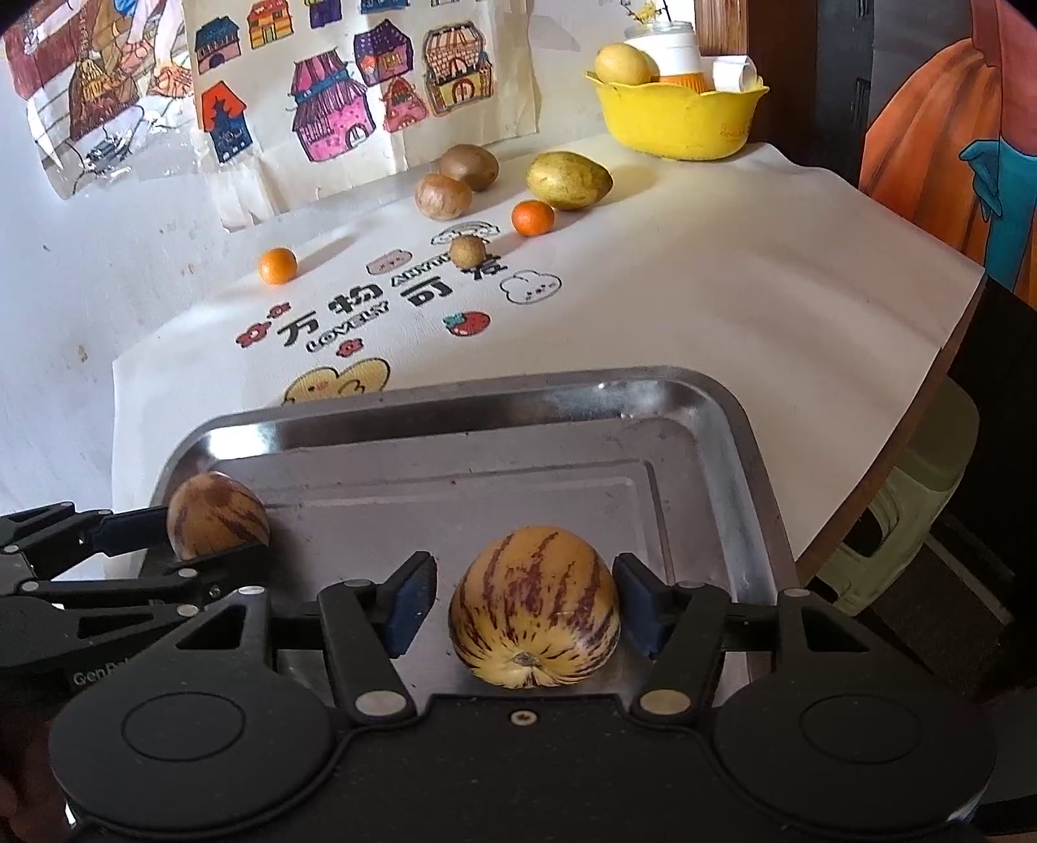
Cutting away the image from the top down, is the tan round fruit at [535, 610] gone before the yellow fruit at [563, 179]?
no
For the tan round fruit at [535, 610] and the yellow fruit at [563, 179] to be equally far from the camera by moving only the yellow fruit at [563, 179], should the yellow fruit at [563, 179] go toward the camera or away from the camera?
toward the camera
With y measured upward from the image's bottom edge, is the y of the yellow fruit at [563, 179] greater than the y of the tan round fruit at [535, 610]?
yes
